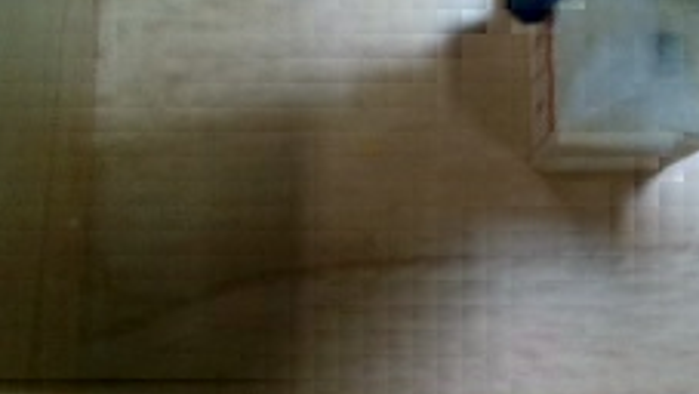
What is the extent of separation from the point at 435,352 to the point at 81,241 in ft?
0.242

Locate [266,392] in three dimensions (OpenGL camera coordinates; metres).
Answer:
(-0.017, -0.040, -0.194)

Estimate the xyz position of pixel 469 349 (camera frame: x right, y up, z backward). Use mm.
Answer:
(25, -32, -195)

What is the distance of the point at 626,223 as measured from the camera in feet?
0.652

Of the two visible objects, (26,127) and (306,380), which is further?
(306,380)

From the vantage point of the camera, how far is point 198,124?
0.655 feet

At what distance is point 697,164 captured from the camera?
0.200m

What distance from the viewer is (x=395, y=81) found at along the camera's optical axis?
202mm

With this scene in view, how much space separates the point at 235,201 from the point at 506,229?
5.7cm

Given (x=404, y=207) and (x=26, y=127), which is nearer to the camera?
(x=26, y=127)

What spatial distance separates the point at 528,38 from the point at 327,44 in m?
0.043

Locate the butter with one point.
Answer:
(632, 78)

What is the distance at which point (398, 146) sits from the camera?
0.200m

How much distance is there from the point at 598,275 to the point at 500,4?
62 millimetres

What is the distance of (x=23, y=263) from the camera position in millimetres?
160

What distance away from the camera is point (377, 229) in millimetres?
198

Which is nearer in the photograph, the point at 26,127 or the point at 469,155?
the point at 26,127

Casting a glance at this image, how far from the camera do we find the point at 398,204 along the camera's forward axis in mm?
199
